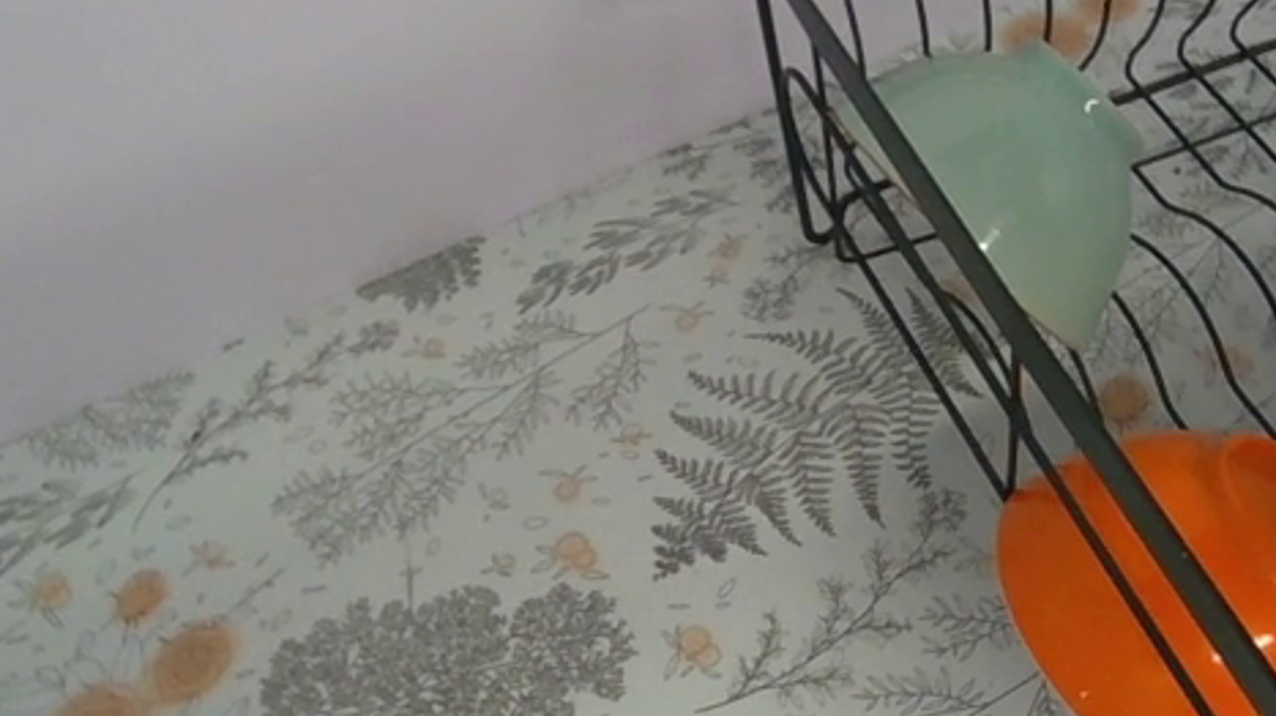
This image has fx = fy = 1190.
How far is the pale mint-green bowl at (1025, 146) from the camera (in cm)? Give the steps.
Actual size ~ 8.9 cm
Opposite edges: (965, 52), (1117, 279)
Apparent size = sqrt((1117 - 965)**2 + (279 - 52)**2) = 273 px
Depth = focal length * actual size / apparent size = 1190 * 8.9 / 273 = 38.8 cm
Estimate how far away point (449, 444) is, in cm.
46.3
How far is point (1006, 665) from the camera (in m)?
0.387
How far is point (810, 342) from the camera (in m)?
0.473
